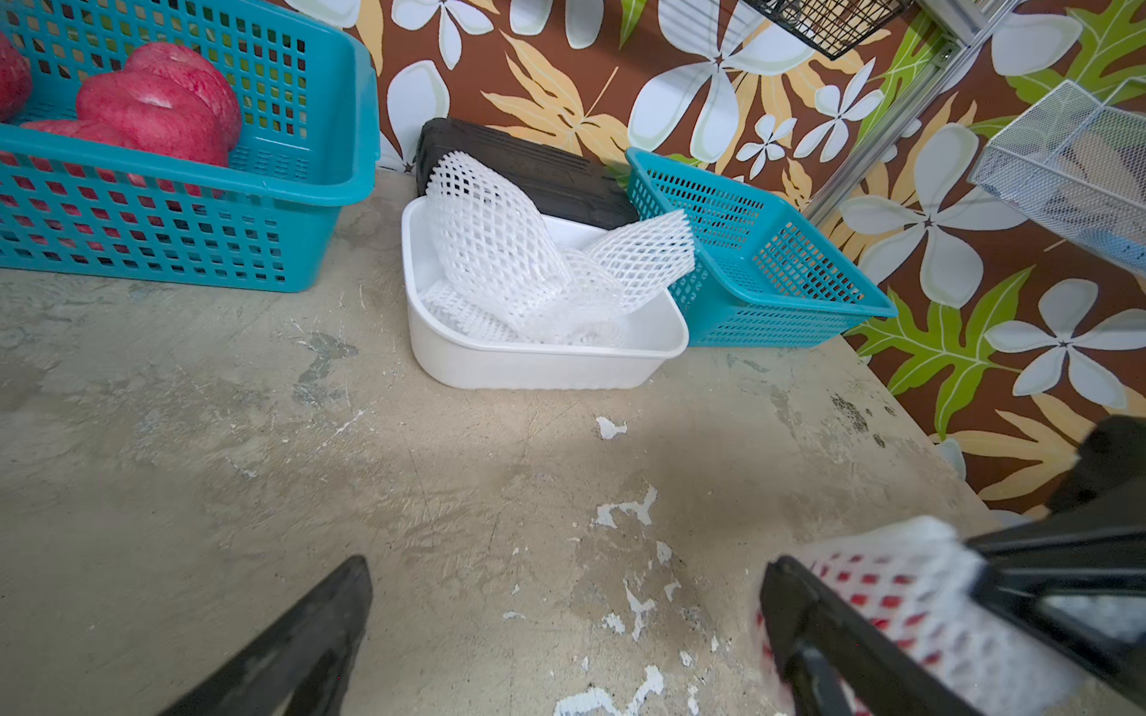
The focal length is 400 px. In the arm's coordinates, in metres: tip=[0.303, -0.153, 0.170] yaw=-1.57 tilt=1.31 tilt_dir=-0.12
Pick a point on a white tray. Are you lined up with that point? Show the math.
White tray: pixel (471, 364)
Going straight down, the gripper lands at: (440, 698)
Gap right in the image ≈ -0.025 m (measured parallel to the ground, though from here the point appears right of the landing spot)
Gap up in the image ≈ 0.161 m
Image right, in the arm's axes = (cos(yaw), sin(yaw)) = (cos(-1.57), sin(-1.57)) = (0.001, -1.000)
Image up, in the arm's axes = (-sin(yaw), cos(yaw)) = (1.000, 0.001)
Move = gap right × image right + gap up × image up = -0.025 × (0.001, -1.000) + 0.161 × (1.000, 0.001) = (0.161, 0.025) m
New position = tip + move = (0.303, -0.153) + (0.161, 0.025) = (0.464, -0.128) m
Distance to move = √(0.161² + 0.025²) = 0.163 m
Lined up (within 0.02 m)? 0.163 ≥ 0.02, so no
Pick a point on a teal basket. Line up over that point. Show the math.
Teal basket: pixel (105, 210)
Going straight down, the gripper lands at: (440, 698)
Gap right in the image ≈ -0.231 m
Gap up in the image ≈ 0.171 m
Image right, in the arm's axes = (cos(yaw), sin(yaw)) = (cos(-1.57), sin(-1.57)) = (0.001, -1.000)
Image up, in the arm's axes = (-sin(yaw), cos(yaw)) = (1.000, 0.001)
Move = gap right × image right + gap up × image up = -0.231 × (0.001, -1.000) + 0.171 × (1.000, 0.001) = (0.171, 0.231) m
New position = tip + move = (0.303, -0.153) + (0.171, 0.231) = (0.474, 0.078) m
Distance to move = √(0.171² + 0.231²) = 0.287 m
Already lined up (within 0.02 m)? 0.287 ≥ 0.02, so no
